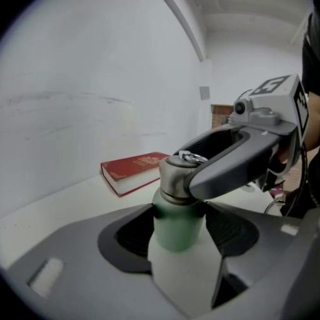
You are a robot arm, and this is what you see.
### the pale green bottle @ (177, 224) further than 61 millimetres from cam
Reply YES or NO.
YES

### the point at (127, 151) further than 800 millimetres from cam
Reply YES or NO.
NO

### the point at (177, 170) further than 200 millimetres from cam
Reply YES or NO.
NO

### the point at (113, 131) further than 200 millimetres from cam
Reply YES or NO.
YES

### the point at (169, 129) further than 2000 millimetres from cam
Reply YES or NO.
NO

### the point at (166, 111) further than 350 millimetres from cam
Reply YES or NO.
YES

